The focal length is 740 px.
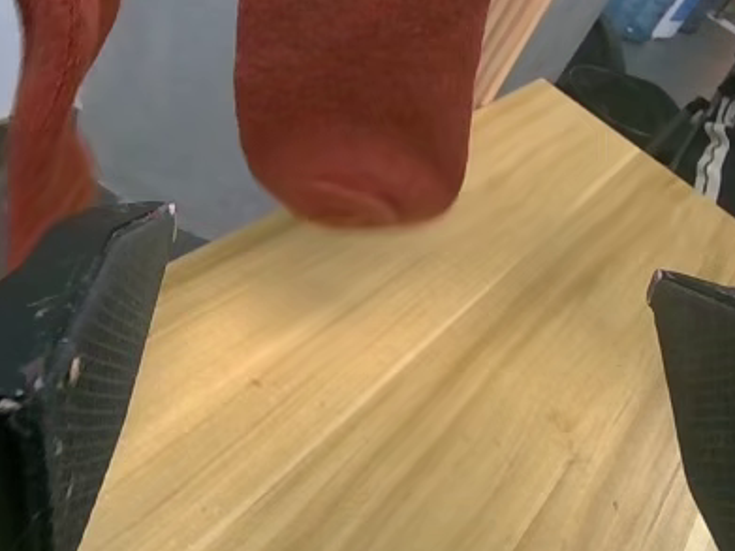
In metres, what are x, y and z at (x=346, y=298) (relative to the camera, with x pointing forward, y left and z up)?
(0.383, 0.011, -0.011)

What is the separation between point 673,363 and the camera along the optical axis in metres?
0.102

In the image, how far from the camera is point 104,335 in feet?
0.246

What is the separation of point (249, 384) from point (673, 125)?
0.841m

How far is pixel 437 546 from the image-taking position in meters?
0.313

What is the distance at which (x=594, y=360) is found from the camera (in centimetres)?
40.2

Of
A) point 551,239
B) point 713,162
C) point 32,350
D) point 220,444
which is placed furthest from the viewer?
point 713,162

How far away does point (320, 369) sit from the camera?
1.137 ft

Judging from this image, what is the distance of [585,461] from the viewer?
35.7cm

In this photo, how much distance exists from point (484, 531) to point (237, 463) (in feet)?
0.355

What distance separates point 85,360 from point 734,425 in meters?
0.070

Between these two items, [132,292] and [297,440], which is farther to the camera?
[297,440]

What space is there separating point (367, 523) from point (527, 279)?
7.34 inches

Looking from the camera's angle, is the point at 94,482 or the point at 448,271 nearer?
the point at 94,482

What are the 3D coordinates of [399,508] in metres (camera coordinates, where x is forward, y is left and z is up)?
(0.316, -0.013, -0.096)

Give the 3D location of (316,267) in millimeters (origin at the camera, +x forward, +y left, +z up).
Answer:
(391, 27, 4)

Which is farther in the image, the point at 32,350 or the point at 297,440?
the point at 297,440

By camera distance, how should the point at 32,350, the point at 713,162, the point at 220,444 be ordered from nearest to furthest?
the point at 32,350, the point at 220,444, the point at 713,162

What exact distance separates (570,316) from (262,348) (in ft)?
0.589

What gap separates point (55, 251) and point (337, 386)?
27.3cm

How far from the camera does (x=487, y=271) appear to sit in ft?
1.420

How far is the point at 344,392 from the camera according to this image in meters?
0.343

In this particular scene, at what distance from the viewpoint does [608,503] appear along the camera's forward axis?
346 mm
